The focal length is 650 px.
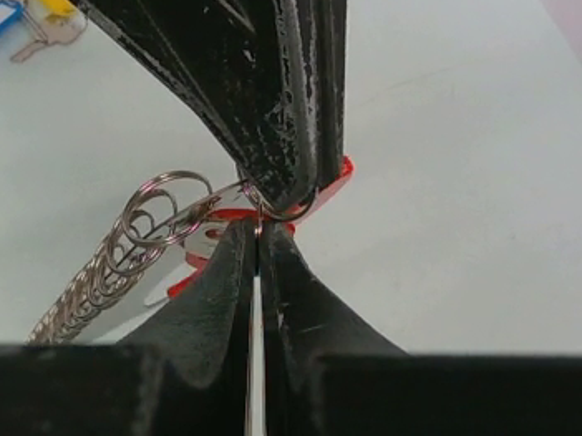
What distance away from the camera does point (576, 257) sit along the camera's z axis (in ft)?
1.79

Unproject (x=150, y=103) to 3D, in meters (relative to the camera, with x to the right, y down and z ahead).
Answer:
(-0.095, -0.077, 0.431)

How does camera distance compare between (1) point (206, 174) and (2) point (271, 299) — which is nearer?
(2) point (271, 299)

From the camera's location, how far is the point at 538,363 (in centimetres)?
3.6

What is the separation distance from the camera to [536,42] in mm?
649

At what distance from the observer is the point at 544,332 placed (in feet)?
1.64

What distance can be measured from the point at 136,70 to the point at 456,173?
0.26m

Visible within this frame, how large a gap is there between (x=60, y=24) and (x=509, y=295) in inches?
14.92

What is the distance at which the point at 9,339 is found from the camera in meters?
0.34

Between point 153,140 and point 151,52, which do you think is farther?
point 153,140

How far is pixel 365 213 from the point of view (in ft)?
1.55

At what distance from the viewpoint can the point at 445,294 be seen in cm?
47.4

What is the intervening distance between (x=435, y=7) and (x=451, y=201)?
0.681 feet

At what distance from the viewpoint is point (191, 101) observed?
5.30 inches

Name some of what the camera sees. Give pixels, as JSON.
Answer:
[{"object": "red band", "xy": [344, 178]}]

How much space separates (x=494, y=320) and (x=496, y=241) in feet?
0.22

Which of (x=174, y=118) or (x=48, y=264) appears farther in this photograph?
(x=174, y=118)

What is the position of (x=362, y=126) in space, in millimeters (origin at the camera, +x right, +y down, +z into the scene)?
(55, -72, 505)
